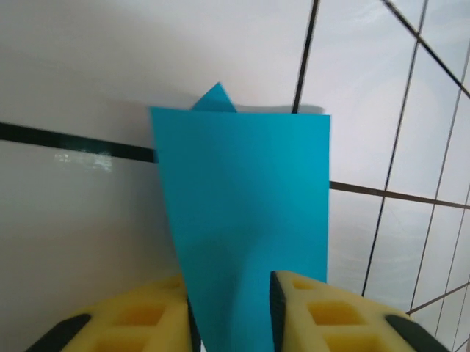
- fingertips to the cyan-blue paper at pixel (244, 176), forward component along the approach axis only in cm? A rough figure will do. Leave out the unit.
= 2
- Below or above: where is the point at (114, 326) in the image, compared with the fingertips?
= below
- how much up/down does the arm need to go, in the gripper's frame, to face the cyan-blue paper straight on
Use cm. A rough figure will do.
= up 3
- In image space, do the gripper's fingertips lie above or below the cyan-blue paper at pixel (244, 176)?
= below
